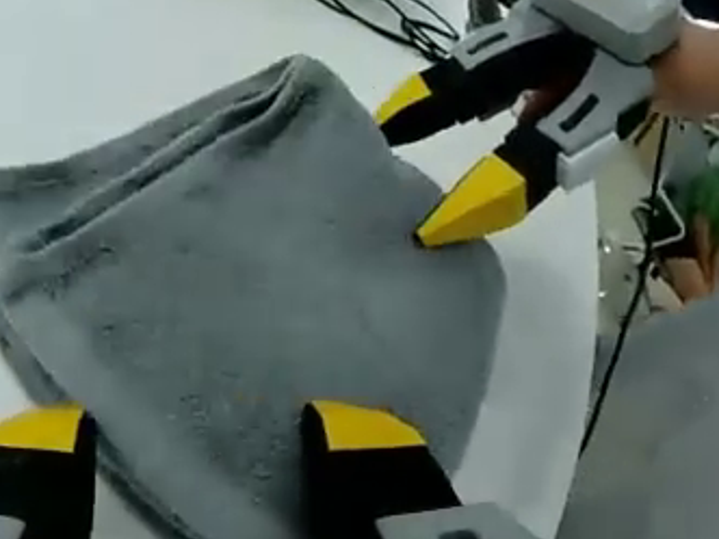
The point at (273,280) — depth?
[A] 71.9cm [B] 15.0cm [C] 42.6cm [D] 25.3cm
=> B
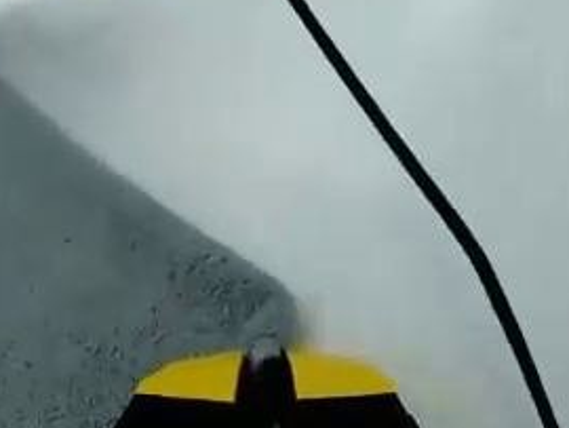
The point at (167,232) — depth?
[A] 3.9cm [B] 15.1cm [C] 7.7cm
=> B
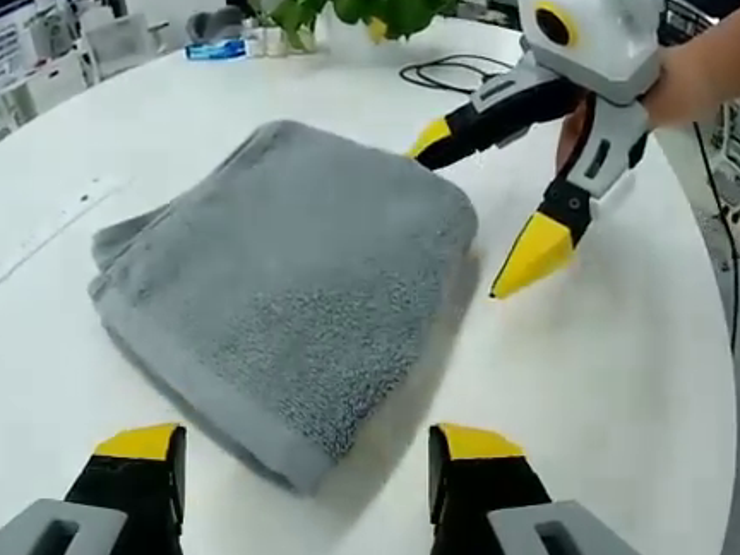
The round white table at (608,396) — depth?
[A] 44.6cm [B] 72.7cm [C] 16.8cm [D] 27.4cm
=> C
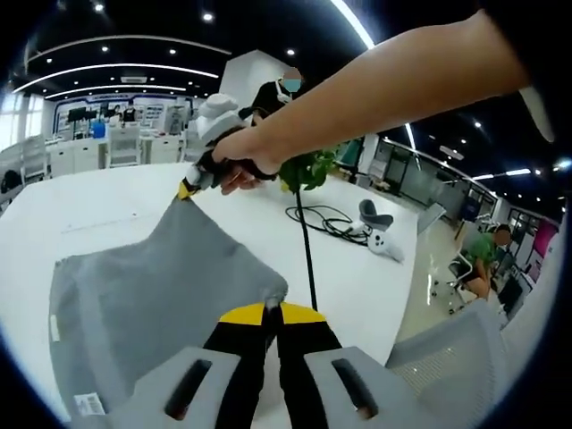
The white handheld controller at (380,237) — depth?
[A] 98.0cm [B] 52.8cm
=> B
